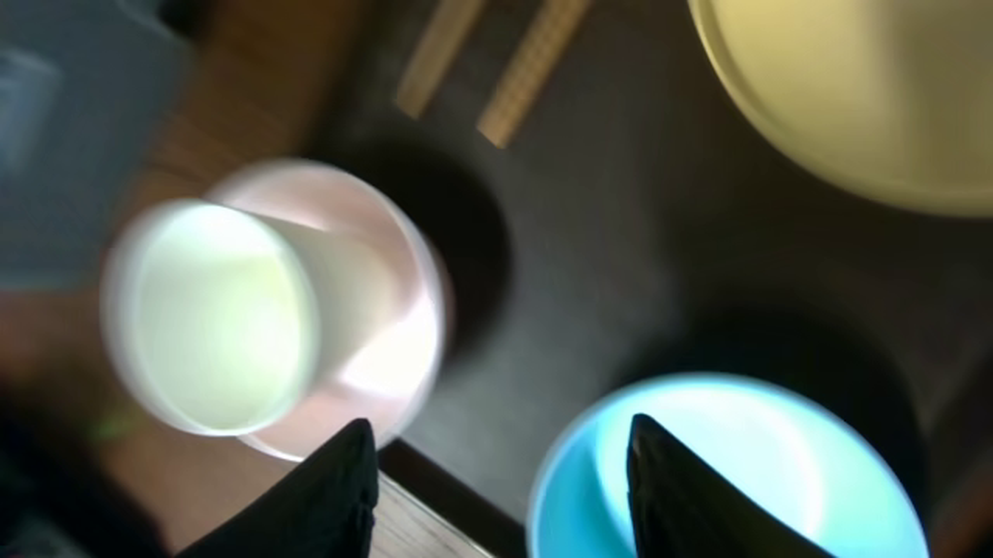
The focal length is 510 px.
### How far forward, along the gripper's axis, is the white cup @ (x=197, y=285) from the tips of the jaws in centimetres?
7.7cm

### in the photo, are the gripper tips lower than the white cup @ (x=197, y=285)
yes

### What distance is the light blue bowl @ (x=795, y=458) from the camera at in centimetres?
18.4cm

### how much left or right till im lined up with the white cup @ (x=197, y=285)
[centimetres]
left 9.8cm

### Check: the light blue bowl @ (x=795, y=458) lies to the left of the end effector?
no

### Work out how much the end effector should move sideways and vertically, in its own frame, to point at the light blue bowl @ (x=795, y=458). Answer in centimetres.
right 11.1cm and down 6.6cm

